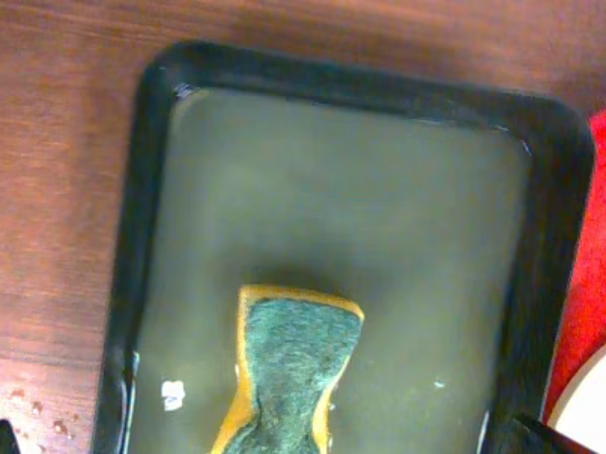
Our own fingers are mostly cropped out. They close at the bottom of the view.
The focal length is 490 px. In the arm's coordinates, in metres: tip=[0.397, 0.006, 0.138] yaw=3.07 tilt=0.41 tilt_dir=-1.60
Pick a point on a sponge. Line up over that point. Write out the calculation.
Sponge: pixel (299, 325)
Going straight down, the gripper lands at: (266, 335)
Error right in the image ≈ 0.015 m
Error up in the image ≈ 0.005 m
Image right, in the arm's axes = (cos(yaw), sin(yaw)) = (cos(3.07), sin(3.07)) = (-0.997, 0.072)
Image up, in the arm's axes = (-sin(yaw), cos(yaw)) = (-0.072, -0.997)
Move = error right × image right + error up × image up = 0.015 × (-0.997, 0.072) + 0.005 × (-0.072, -0.997) = (-0.015, -0.004) m
Target = tip + move = (0.397, 0.006) + (-0.015, -0.004) = (0.382, 0.002) m
Length of the move = √((-0.015)² + (-0.004)²) = 0.016 m
Lined up before the move (within 0.02 m)? 0.016 < 0.02, so yes
